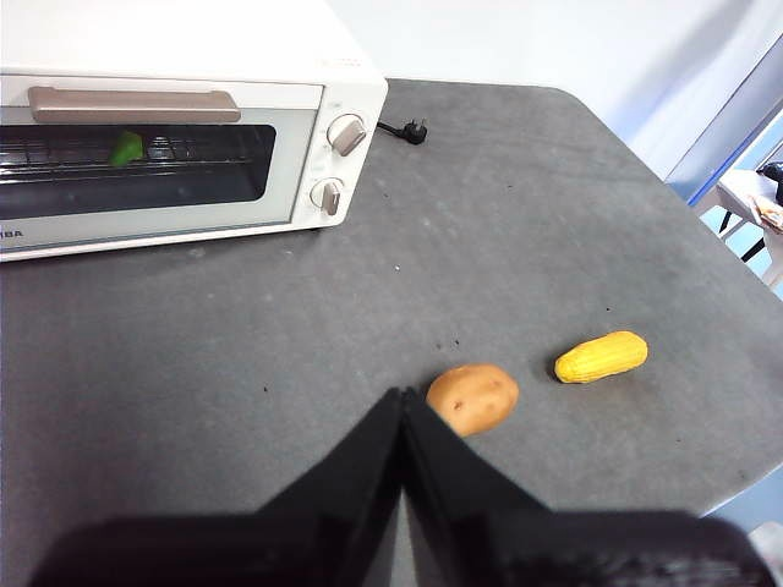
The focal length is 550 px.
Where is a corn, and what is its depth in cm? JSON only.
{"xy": [616, 354], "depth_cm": 61.2}
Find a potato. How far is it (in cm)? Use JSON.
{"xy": [474, 396], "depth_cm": 48.9}
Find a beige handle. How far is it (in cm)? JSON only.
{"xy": [66, 107], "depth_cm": 35.7}
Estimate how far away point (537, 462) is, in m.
0.534
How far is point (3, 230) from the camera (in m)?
0.440
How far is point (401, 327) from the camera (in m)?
0.588
